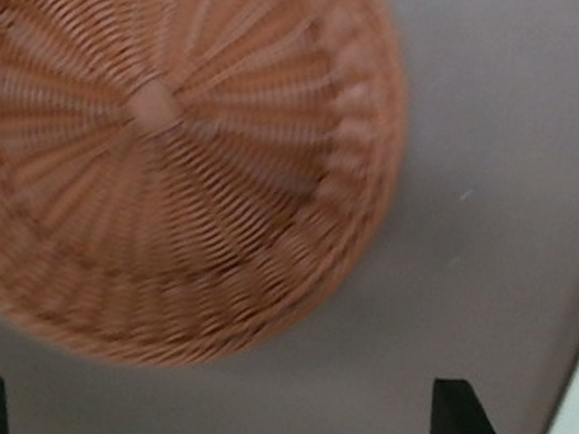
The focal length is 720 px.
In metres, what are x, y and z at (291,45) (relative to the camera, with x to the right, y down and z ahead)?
(0.001, -0.100, 0.414)

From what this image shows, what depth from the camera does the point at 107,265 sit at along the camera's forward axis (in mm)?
459

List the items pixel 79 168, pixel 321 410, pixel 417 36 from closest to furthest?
pixel 417 36 < pixel 79 168 < pixel 321 410

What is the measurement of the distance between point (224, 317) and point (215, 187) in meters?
0.08

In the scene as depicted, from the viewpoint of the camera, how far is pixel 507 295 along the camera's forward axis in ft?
1.49

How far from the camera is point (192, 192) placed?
439 mm

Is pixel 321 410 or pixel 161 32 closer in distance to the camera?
pixel 161 32

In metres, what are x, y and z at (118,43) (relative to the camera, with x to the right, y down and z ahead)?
(-0.103, -0.104, 0.424)

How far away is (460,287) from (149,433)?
0.755 feet

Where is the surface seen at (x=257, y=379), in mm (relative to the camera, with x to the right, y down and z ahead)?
(-21, 105, 483)

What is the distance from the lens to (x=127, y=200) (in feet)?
1.47

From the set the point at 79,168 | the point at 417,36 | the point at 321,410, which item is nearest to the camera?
the point at 417,36

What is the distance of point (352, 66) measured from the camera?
0.39 metres

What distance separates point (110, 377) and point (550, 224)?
301 millimetres

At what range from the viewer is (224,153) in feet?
1.42

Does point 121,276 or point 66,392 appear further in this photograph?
point 66,392

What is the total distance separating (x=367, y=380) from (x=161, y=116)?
21.4cm

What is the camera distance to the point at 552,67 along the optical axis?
417 millimetres

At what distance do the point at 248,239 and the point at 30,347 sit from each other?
0.569 feet

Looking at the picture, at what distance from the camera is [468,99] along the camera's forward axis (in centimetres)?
42.6

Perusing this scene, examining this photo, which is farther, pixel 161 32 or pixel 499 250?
pixel 499 250

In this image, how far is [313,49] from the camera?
0.41 meters

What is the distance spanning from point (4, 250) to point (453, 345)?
284mm
